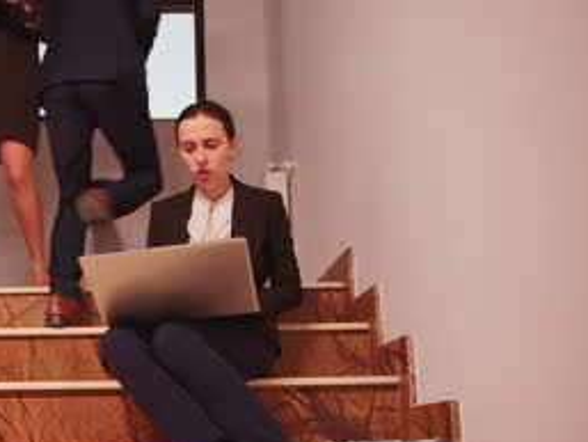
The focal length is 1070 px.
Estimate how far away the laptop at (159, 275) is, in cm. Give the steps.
Edges: (89, 294), (253, 274)
True size ≈ 33.2 cm
Size in pixels = sqrt((253 - 89)^2 + (294 - 274)^2) = 165 px
Depth = focal length * true size / size in pixels = 1070 * 33.2 / 165 = 215.3 cm
